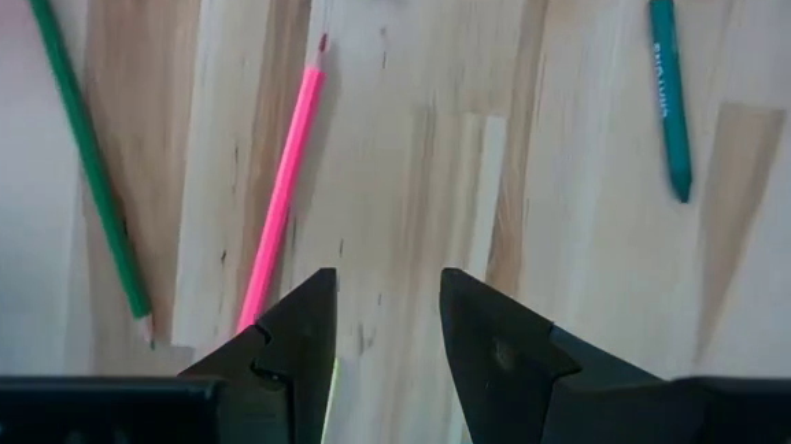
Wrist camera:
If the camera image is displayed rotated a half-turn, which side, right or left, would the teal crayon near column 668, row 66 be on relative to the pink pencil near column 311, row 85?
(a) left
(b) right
a
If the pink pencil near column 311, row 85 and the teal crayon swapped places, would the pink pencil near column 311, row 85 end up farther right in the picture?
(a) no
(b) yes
b
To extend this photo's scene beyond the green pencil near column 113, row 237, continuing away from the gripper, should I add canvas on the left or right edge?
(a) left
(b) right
a
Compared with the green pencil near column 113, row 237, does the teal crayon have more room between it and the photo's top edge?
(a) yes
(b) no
b
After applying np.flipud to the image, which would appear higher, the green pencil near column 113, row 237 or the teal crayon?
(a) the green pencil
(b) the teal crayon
a
